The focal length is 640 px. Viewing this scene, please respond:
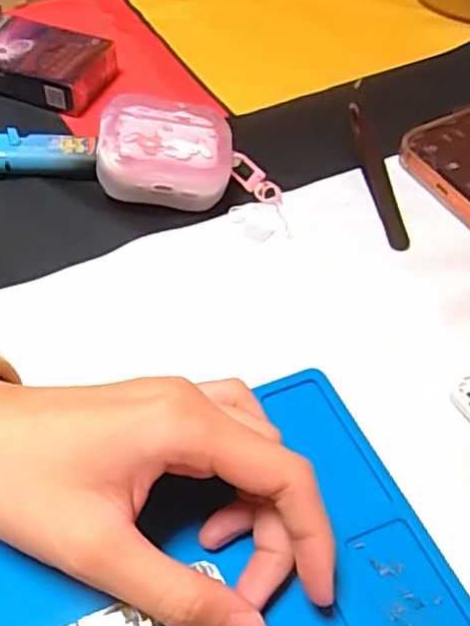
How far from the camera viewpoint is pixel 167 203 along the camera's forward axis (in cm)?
31.7

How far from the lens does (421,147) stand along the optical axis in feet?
1.135

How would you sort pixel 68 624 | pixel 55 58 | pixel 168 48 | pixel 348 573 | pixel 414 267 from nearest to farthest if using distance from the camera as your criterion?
1. pixel 68 624
2. pixel 348 573
3. pixel 414 267
4. pixel 55 58
5. pixel 168 48

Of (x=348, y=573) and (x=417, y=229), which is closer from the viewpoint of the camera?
(x=348, y=573)

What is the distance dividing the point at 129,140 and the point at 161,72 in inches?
4.54

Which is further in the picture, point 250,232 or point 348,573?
point 250,232

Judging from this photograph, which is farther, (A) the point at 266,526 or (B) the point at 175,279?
(B) the point at 175,279

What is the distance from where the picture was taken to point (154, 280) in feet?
1.013

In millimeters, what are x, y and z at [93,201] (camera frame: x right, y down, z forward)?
(-72, -56, 323)

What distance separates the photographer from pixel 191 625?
17.4 cm

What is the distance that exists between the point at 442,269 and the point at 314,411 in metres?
0.102

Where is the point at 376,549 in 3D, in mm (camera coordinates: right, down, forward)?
(49, 82, 219)

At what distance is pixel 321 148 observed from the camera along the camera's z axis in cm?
35.4

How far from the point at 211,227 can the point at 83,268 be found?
0.067 meters

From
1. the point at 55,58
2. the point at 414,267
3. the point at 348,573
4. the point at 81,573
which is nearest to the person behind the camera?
the point at 81,573

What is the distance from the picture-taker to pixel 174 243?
314 mm

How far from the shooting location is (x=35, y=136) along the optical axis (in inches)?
13.17

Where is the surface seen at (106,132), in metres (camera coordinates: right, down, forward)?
(-0.062, -0.085, 0.306)

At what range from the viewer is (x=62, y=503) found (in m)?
0.175

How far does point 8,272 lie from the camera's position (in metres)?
0.288

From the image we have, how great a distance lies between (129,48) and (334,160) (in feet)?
0.527

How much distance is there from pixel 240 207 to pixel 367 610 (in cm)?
19.5

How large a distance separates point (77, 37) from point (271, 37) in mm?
123
